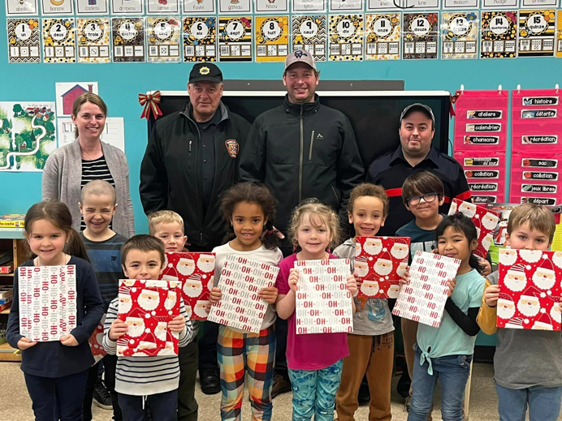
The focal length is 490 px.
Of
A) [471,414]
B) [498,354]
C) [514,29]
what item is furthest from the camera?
[514,29]

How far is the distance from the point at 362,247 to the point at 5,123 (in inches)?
143

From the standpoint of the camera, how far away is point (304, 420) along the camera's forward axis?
88.1 inches

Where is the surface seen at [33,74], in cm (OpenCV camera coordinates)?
(-215, -119, 426)

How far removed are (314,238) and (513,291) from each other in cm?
85

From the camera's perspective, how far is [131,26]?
410 centimetres

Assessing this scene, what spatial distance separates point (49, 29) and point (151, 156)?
6.20ft

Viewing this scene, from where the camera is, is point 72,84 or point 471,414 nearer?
point 471,414

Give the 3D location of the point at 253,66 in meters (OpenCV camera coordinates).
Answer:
(-0.23, -1.20, 4.03)

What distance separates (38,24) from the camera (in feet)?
13.7

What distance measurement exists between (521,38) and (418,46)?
0.79m

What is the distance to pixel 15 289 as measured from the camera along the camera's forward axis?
2112 mm

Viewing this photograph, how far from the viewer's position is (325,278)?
2.14 meters

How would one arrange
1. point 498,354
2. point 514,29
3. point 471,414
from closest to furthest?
1. point 498,354
2. point 471,414
3. point 514,29

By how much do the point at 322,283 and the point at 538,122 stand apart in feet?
8.87

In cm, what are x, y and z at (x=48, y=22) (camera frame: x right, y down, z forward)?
(-198, -161, 417)

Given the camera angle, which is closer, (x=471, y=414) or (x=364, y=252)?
(x=364, y=252)

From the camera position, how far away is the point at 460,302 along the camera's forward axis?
7.09 feet

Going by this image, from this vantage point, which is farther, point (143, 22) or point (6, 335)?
point (143, 22)

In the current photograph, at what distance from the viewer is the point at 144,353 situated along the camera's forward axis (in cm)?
200

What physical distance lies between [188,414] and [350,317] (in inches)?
37.2

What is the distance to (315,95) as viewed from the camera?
3.19 m

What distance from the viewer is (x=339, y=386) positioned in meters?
2.46
